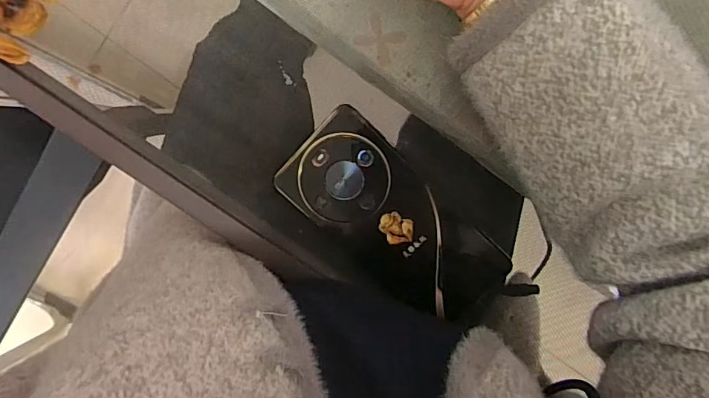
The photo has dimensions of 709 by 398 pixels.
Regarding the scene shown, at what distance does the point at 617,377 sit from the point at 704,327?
55 millimetres

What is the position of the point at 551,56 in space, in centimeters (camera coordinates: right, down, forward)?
(10.3, -7.5, 24.3)

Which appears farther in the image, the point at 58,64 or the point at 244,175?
the point at 58,64

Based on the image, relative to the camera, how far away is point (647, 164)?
0.774ft

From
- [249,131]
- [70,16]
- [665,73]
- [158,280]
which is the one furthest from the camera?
[70,16]

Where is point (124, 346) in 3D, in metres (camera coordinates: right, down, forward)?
(-0.115, 0.074, 0.233)

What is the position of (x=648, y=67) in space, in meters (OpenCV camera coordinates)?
(0.151, -0.068, 0.238)

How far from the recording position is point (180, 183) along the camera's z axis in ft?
1.06

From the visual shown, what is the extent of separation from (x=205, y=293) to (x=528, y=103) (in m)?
0.21

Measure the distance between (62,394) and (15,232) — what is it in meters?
0.30

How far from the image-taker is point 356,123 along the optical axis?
304mm

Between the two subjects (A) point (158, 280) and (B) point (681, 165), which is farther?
(A) point (158, 280)

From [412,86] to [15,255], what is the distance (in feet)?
1.32

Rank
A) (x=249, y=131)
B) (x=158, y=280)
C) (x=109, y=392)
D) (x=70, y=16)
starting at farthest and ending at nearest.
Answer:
(x=70, y=16)
(x=249, y=131)
(x=158, y=280)
(x=109, y=392)

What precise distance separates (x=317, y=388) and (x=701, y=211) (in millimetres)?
217

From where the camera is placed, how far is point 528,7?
237 millimetres

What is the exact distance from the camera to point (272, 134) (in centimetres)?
31.7

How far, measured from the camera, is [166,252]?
0.32 m

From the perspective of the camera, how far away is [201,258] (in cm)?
31.2

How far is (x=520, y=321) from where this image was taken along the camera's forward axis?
18.87 inches

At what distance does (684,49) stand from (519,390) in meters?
0.21

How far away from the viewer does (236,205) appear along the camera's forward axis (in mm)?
331

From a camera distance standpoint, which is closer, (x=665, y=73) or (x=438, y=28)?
(x=665, y=73)
